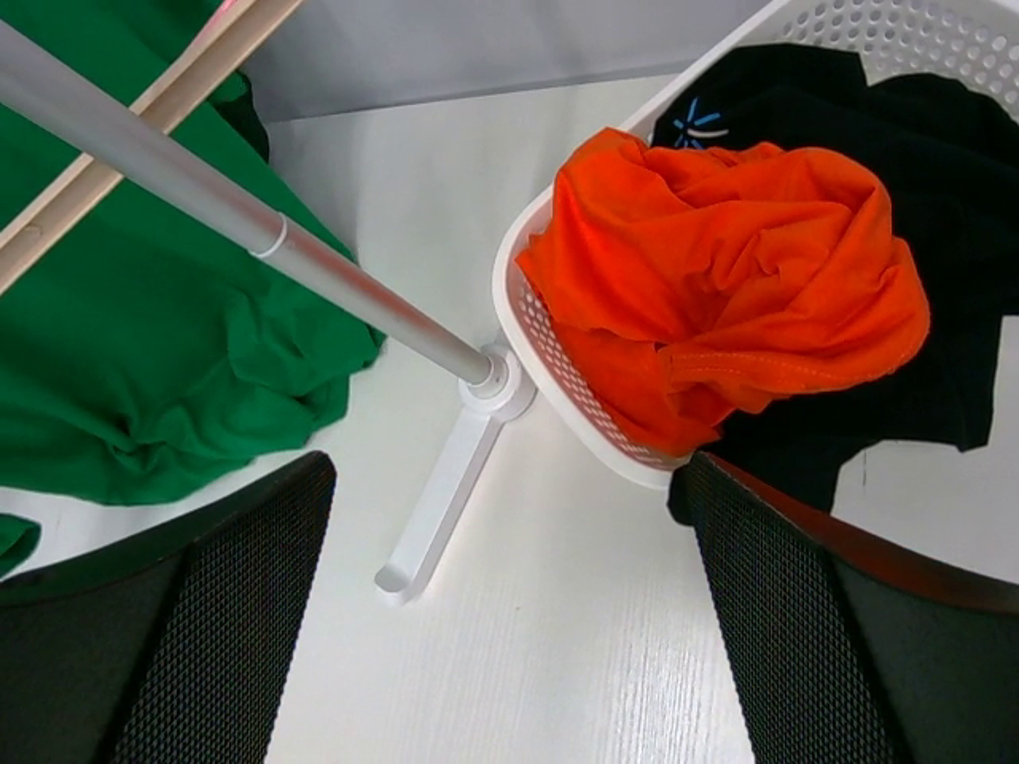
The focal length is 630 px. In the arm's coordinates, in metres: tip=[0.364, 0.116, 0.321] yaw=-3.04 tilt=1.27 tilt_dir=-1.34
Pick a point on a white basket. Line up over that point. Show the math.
White basket: at (964, 40)
Spot straight below the gripper: (692, 559)
Gap right in the image: about 0.205 m
Gap up in the image: about 0.298 m
Image right, in the arm's axes = (cos(yaw), sin(yaw)) = (cos(-3.04), sin(-3.04)) = (-0.995, -0.101)
Image up, in the arm's axes = (-sin(yaw), cos(yaw)) = (0.101, -0.995)
Move = gap right * image right + gap up * image up = 0.205 * (-0.995, -0.101) + 0.298 * (0.101, -0.995) = (-0.174, -0.317) m
New position = tip + move = (0.364, 0.116) + (-0.174, -0.317) = (0.190, -0.201) m
Length of the move = sqrt((-0.174)^2 + (-0.317)^2) = 0.362 m
Lined up before the move (within 0.02 m)? 0.362 >= 0.02, so no
